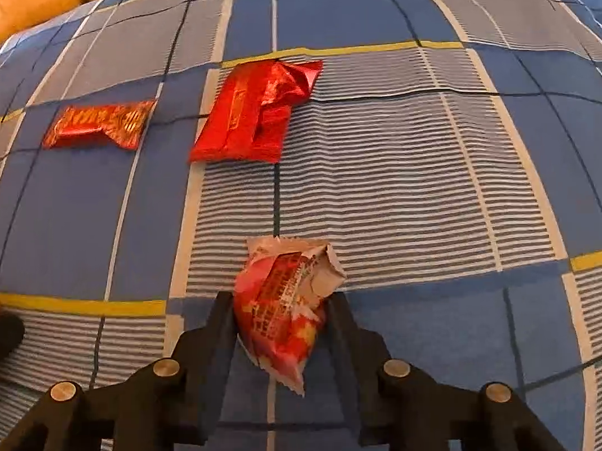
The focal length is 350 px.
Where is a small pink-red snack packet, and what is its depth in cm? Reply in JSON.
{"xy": [282, 307], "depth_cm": 9.8}
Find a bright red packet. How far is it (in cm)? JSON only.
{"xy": [257, 113], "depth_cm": 16.3}
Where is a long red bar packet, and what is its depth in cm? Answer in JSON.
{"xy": [99, 124], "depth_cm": 18.3}
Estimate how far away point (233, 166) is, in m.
0.169
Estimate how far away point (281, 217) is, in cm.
15.1
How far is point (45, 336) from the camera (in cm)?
13.4
